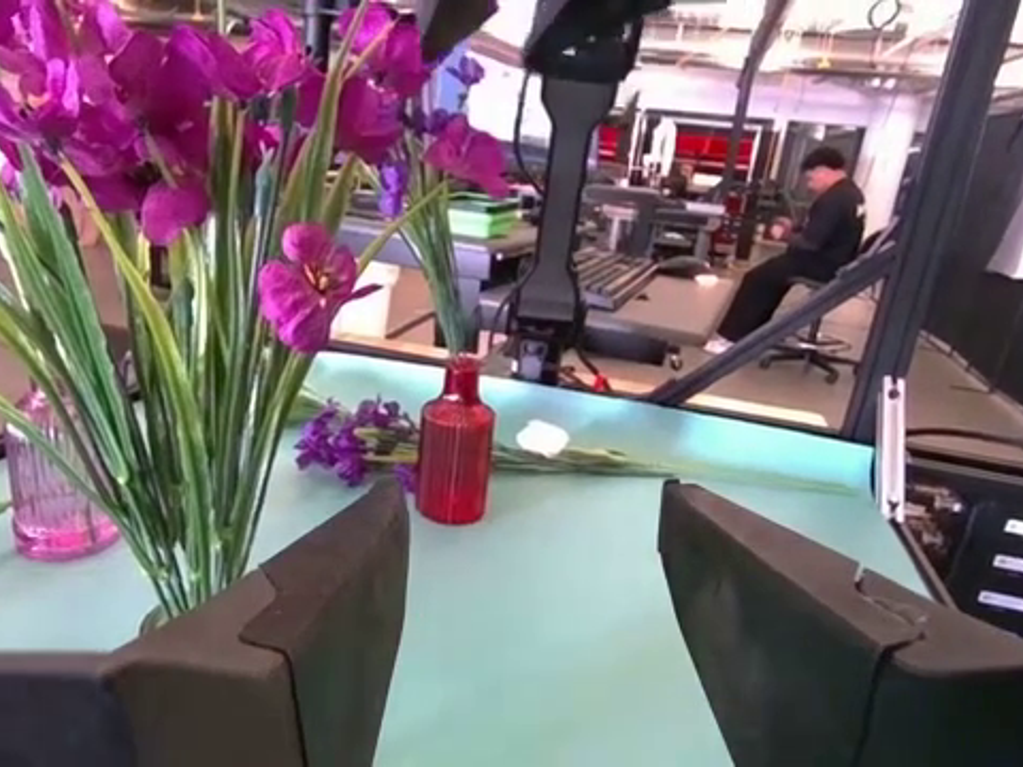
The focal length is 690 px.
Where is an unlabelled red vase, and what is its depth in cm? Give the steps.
Location: (459, 416)
Edge pixels: (450, 523), (461, 355)
Size in the image = √((461 − 450)² + (523 − 355)²) = 168 px
Real size ≈ 13.2 cm
Distance = focal length × real size / size in the image = 690 × 13.2 / 168 = 54.2 cm
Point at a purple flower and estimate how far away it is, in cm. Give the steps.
Location: (307, 280)
Edge pixels: (273, 324), (341, 248)
Size in the image = √((341 − 273)² + (324 − 248)²) = 102 px
Real size ≈ 3.0 cm
Distance = focal length × real size / size in the image = 690 × 3.0 / 102 = 20.3 cm
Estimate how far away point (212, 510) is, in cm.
21.4
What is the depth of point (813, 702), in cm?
6.7
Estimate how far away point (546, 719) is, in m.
0.369
